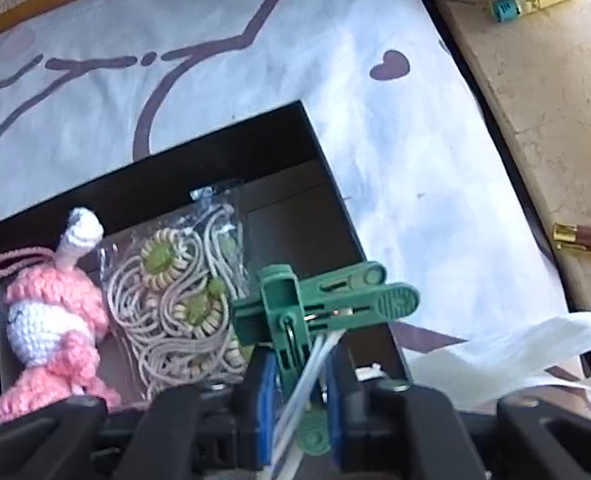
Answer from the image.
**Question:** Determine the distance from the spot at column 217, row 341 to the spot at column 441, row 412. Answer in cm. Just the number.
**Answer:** 18.3

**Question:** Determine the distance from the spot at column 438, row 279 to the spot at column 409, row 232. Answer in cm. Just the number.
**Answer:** 2.9

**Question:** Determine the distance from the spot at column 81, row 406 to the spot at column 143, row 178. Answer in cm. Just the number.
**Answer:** 19.5

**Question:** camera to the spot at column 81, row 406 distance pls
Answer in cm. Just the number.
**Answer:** 8.8

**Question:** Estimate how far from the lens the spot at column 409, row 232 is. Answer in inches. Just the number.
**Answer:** 11.6

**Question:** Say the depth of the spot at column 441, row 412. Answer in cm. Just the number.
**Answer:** 8.5

